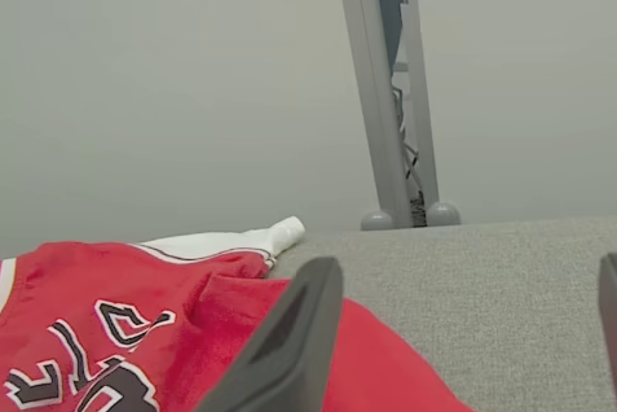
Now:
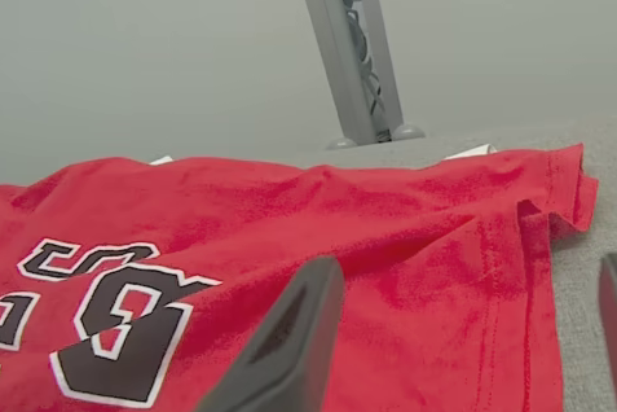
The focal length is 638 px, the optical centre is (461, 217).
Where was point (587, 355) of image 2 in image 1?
out of view
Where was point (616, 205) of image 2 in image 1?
out of view
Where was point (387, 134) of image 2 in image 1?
[420, 207]
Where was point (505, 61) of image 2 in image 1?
[541, 147]
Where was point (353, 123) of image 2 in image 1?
[389, 195]
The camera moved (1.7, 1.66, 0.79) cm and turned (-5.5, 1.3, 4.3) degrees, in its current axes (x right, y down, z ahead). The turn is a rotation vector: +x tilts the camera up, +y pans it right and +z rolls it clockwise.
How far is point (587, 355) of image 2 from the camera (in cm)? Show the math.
In image 1: out of view, so can't triangulate
Depth by eye ≈ 23.4 cm
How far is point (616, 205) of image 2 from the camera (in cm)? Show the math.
In image 1: out of view, so can't triangulate
Depth by eye ≈ 31.5 cm
